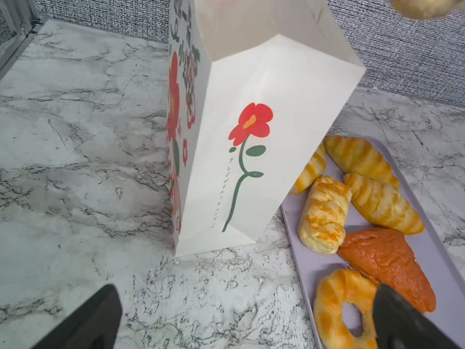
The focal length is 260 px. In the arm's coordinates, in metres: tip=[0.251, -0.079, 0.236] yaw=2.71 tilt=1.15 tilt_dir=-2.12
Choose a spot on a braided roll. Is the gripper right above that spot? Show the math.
Braided roll: pixel (325, 214)
Where the gripper would land: (184, 348)
Gap right in the picture ≈ 0.171 m
Gap up in the picture ≈ 0.140 m
Picture right, in the arm's axes = (cos(yaw), sin(yaw)) = (cos(2.71), sin(2.71)) = (-0.908, 0.418)
Picture up, in the arm's axes = (-sin(yaw), cos(yaw)) = (-0.418, -0.908)
Move = gap right * picture right + gap up * picture up = 0.171 * (-0.908, 0.418) + 0.140 * (-0.418, -0.908) = (-0.214, -0.056) m
Target = tip + move = (0.251, -0.079) + (-0.214, -0.056) = (0.037, -0.135) m
Length of the move = sqrt((-0.214)^2 + (-0.056)^2) = 0.221 m
Lined up (within 0.02 m)? 0.221 >= 0.02, so no
